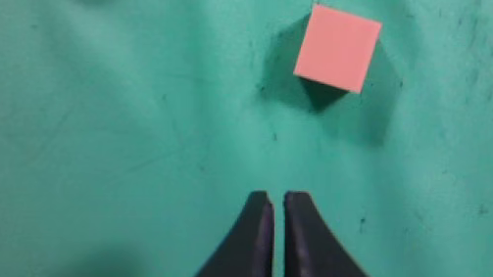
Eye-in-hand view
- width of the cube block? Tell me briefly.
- 3.0 centimeters wide.
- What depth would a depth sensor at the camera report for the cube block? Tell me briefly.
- Depth: 21.0 centimeters.
